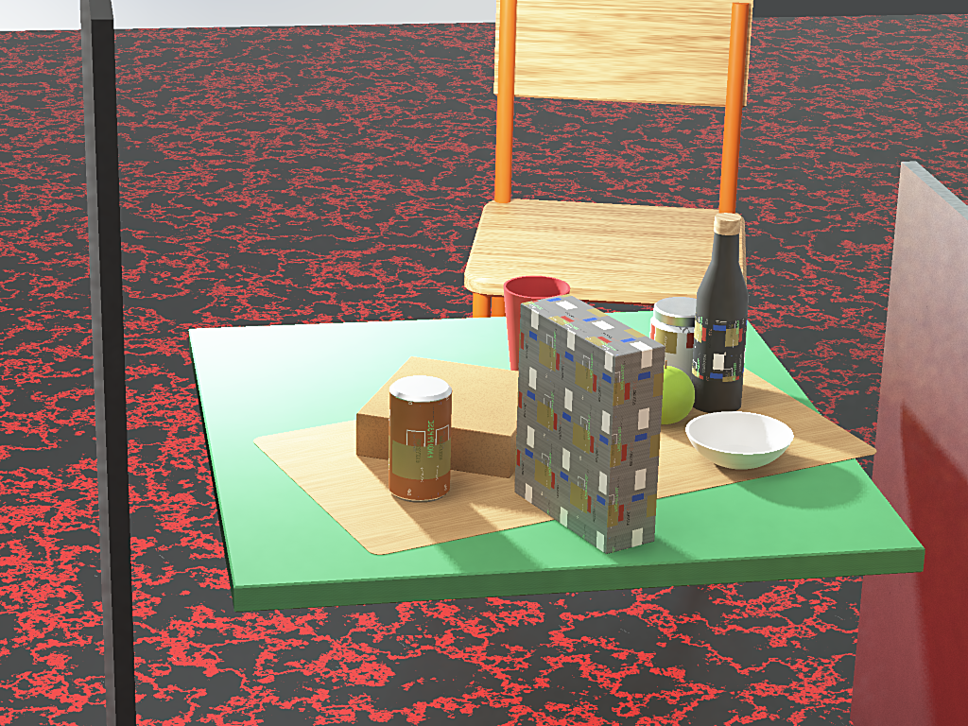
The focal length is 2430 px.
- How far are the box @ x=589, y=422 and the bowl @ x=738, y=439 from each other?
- ~0.34 metres
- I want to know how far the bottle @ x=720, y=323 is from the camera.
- ~2.78 metres
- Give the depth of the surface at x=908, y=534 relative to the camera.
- ~2.54 metres
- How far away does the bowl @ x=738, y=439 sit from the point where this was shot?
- ~2.74 metres
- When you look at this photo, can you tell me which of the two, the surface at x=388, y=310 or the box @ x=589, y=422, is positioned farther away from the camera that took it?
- the surface at x=388, y=310
